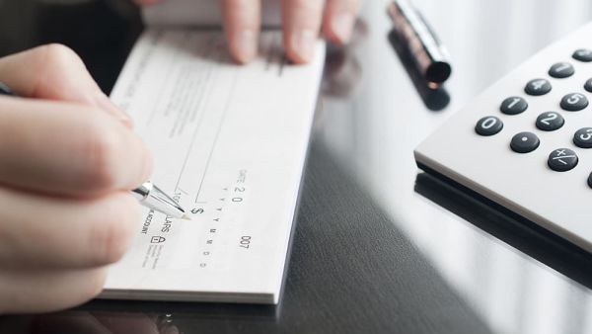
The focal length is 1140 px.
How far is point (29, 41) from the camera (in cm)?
55.9
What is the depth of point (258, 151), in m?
0.451
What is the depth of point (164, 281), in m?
0.391
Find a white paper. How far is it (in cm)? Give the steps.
Location: (215, 166)
Edges: (203, 300), (221, 34)
Apparent size = sqrt((221 - 203)^2 + (300 - 34)^2) = 267 px
Real size ≈ 10.5 cm
Distance = focal length * real size / apparent size = 1140 * 10.5 / 267 = 44.8 cm
